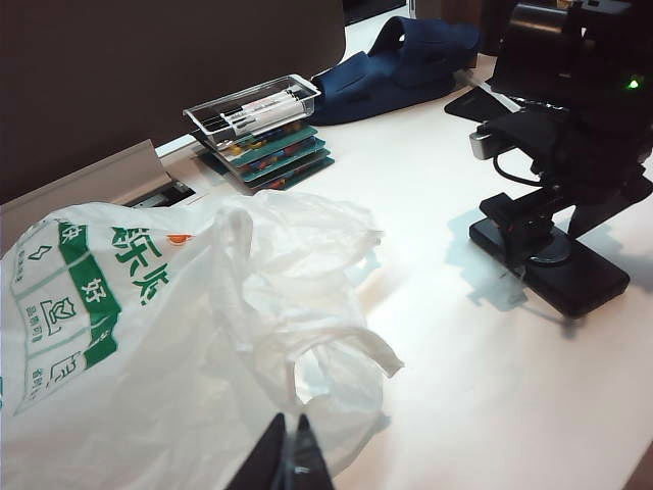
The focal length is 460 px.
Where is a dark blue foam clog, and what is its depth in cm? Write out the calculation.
Location: (393, 63)
Opposite edges: (381, 28), (403, 107)
Apparent span = sqrt((403 - 381)^2 + (107 - 28)^2) = 82 px
True span ≈ 13.2 cm
Depth = focal length * true span / apparent span = 460 * 13.2 / 82 = 74.0 cm
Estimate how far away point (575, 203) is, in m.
0.37
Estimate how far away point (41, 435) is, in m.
0.25
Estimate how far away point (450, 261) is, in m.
0.48
